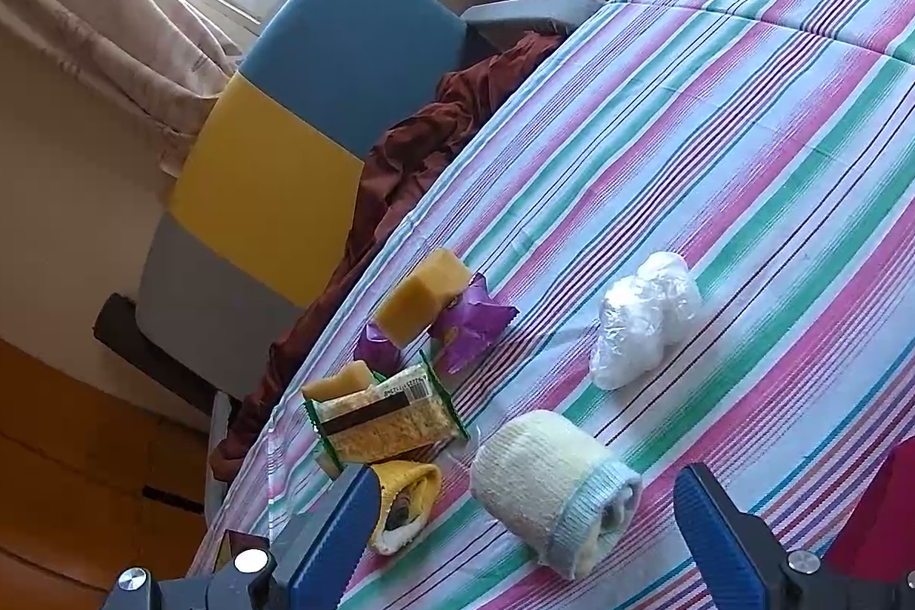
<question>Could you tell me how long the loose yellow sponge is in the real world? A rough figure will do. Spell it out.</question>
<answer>three inches</answer>
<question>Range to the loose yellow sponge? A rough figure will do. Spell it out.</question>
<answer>twelve inches</answer>
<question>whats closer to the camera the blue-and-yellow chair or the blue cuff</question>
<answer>the blue cuff</answer>
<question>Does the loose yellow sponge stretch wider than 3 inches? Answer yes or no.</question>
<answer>no</answer>
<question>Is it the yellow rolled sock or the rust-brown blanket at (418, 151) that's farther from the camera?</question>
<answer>the rust-brown blanket</answer>
